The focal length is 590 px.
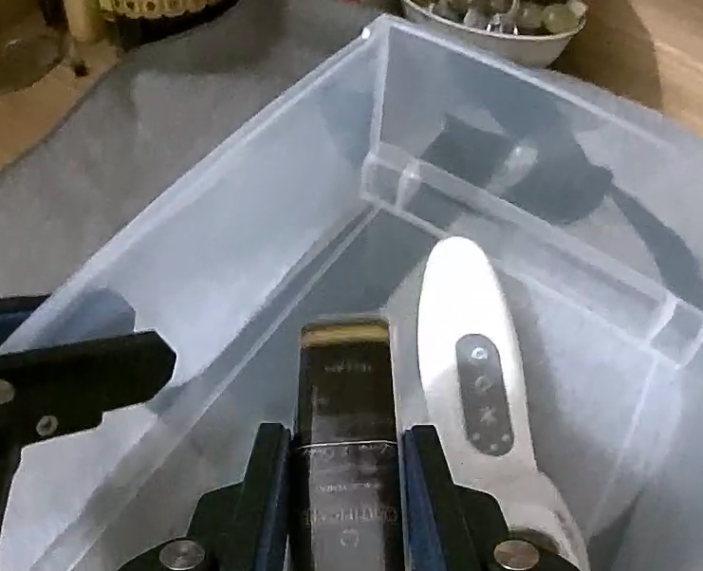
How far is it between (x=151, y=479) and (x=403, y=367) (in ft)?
0.295

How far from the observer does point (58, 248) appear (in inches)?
8.65

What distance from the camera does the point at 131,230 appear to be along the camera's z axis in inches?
5.16

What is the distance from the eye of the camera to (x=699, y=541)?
0.108 meters

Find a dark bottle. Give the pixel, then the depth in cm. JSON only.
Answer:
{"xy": [348, 433], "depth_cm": 11.5}

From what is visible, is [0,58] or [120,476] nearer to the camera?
[120,476]

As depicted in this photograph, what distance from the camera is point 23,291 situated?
20.6 centimetres

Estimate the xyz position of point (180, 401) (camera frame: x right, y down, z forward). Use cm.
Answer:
(-5.6, 3.8, 18.3)

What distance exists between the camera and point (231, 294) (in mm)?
188

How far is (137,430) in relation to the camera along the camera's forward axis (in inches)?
6.91

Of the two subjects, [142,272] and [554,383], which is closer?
[142,272]

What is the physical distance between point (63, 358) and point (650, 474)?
181mm

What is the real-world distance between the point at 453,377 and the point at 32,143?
0.809ft

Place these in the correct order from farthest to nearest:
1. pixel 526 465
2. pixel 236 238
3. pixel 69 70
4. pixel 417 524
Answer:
pixel 69 70
pixel 236 238
pixel 526 465
pixel 417 524

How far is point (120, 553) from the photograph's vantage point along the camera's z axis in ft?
0.497

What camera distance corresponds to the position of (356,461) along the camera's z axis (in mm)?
112

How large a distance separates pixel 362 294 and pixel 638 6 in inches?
9.95

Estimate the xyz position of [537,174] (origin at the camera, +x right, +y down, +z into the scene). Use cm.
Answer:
(6.6, -4.0, 19.8)
